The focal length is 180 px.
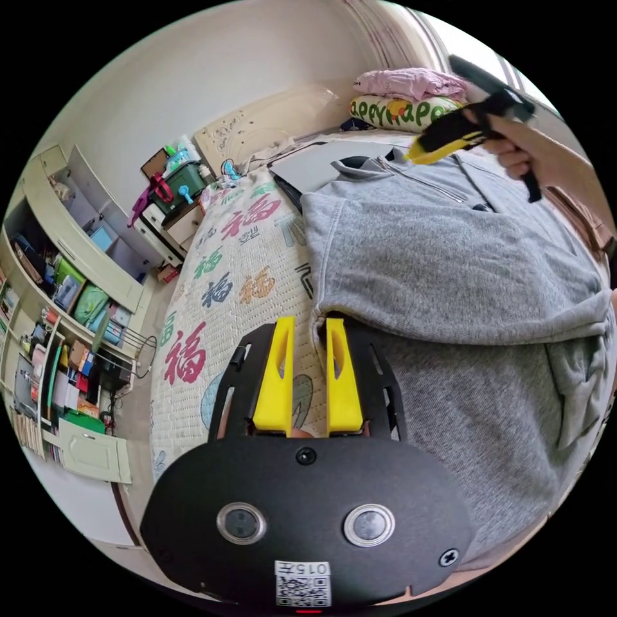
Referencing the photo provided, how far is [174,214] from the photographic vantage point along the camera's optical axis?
1.118 meters

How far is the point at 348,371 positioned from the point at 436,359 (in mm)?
102

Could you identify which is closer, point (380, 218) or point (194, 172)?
point (380, 218)

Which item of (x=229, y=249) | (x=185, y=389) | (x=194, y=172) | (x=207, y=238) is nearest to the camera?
(x=185, y=389)

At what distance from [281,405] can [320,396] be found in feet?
0.341

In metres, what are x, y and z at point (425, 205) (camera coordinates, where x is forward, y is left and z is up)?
(0.213, -0.177, 0.165)

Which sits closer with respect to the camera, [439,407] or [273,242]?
[439,407]

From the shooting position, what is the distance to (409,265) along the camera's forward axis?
0.556ft

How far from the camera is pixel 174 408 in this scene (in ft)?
0.656

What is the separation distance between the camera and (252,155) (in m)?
0.991

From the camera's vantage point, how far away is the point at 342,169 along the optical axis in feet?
1.077

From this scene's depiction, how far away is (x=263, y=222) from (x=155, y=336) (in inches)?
65.16

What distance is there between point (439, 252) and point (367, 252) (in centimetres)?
8.3

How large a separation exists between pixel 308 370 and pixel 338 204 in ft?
0.895

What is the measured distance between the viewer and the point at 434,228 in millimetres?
183

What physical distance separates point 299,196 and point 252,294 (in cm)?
29.0

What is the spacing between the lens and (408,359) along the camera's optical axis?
14.1 cm

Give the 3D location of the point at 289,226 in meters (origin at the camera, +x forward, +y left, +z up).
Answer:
(0.331, 0.041, 0.173)

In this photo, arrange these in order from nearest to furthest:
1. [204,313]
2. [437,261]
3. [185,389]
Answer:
[437,261]
[185,389]
[204,313]

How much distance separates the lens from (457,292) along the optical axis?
0.137m

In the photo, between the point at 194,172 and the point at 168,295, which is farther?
the point at 168,295

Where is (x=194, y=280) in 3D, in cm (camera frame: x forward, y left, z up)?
(38.1, 28.1, 8.2)

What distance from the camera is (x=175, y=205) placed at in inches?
45.14
